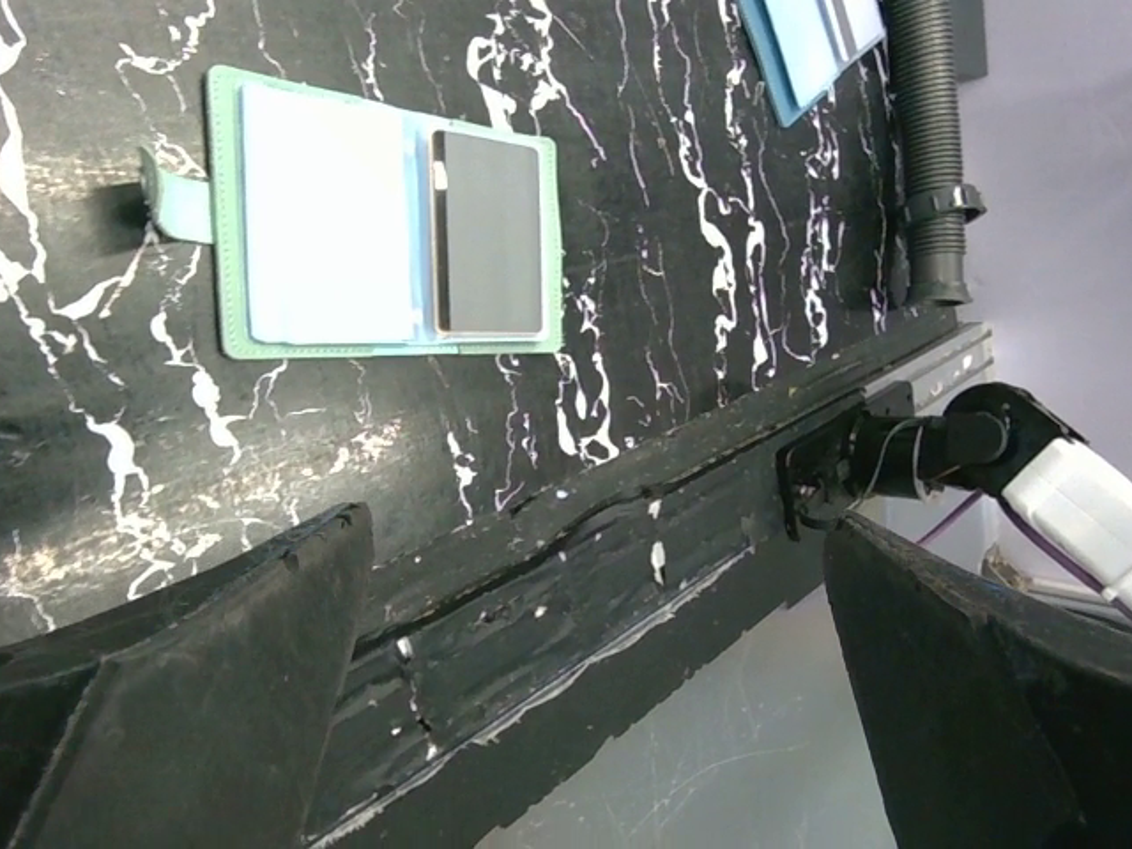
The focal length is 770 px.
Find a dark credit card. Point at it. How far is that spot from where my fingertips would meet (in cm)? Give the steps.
Where the fingertips would meet: at (594, 523), depth ≈ 14.9 cm
Dark credit card: at (492, 230), depth ≈ 34.4 cm
Ahead = object depth - fingertip depth = 34.4 - 14.9 = 19.5 cm
Right of the fingertips ≈ -4.9 cm
Down from the fingertips ≈ -10.8 cm
Straight-line distance = √(ahead² + right² + down²) = √(19.5² + (-4.9)² + (-10.8)²) = 22.8 cm
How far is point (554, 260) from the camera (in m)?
0.375
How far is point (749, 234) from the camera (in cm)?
50.0
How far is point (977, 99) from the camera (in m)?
0.723
